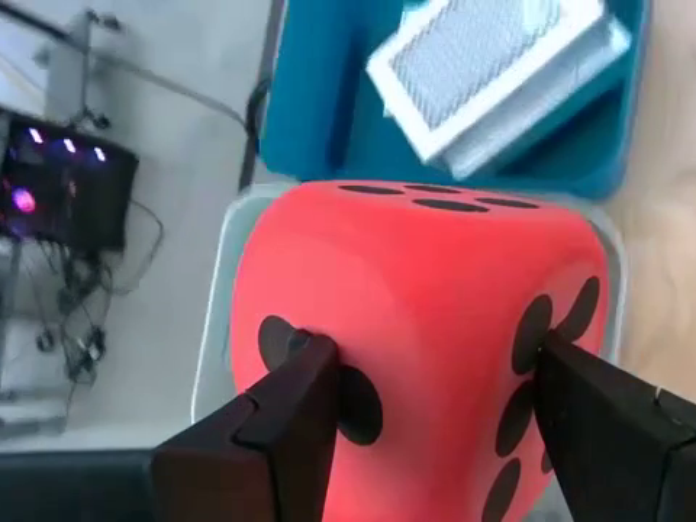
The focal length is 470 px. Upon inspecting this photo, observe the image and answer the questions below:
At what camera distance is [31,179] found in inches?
76.32

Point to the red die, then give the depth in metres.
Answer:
(418, 326), 0.083 metres

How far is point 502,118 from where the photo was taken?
0.195 m

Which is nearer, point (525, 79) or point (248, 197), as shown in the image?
point (525, 79)

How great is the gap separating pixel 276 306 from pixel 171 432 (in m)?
1.905

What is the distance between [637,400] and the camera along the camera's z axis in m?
0.066

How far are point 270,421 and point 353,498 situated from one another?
4.4 cm

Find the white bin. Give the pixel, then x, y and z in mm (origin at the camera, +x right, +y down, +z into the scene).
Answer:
(222, 276), at (-61, 8, 238)

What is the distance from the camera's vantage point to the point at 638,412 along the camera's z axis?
0.207 feet

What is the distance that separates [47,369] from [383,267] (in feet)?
9.188

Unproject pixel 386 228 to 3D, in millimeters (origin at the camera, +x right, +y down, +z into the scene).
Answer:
(8, -6, 93)

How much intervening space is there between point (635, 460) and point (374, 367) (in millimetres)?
46

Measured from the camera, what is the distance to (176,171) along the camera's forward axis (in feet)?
6.472

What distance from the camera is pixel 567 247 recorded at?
0.096 metres

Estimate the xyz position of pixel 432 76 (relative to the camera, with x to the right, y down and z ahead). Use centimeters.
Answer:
(3.8, -8.1, 20.4)

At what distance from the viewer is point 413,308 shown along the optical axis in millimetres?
84

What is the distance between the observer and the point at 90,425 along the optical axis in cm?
214.5

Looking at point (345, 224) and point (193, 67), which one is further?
point (193, 67)

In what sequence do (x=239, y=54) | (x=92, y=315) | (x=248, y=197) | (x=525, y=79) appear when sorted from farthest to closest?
1. (x=92, y=315)
2. (x=239, y=54)
3. (x=248, y=197)
4. (x=525, y=79)
